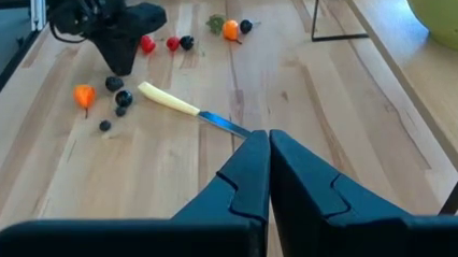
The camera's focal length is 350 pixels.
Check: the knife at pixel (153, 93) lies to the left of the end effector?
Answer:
Yes
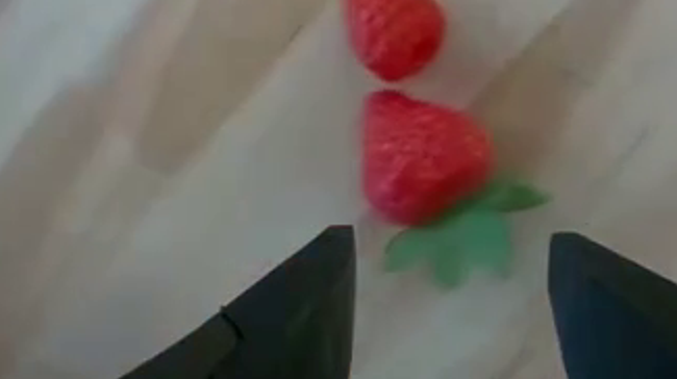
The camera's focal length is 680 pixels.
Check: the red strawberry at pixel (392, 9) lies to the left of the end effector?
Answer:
Yes
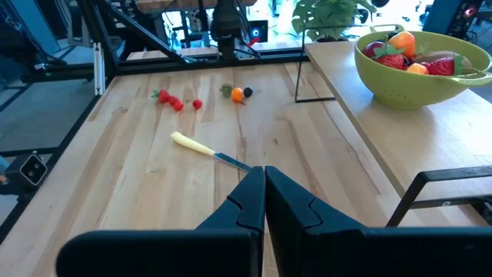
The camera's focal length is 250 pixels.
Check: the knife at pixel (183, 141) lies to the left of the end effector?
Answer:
Yes
